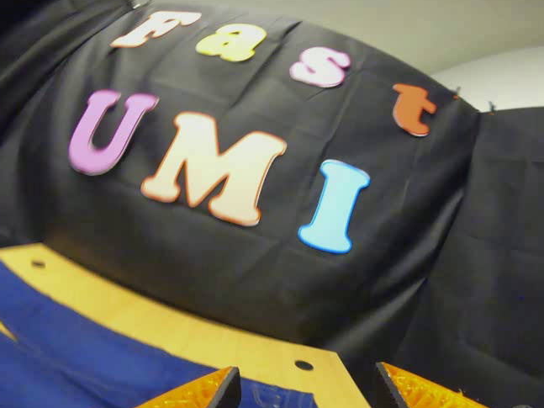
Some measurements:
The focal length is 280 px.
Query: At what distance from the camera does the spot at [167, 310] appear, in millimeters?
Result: 675 mm
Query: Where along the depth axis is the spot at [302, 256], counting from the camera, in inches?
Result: 28.6 in
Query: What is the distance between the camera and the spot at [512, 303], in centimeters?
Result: 48.9 cm
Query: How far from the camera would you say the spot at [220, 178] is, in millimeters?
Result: 723 mm
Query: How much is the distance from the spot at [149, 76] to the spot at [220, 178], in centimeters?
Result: 48.6 cm
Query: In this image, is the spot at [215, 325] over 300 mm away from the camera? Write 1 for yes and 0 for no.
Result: 1
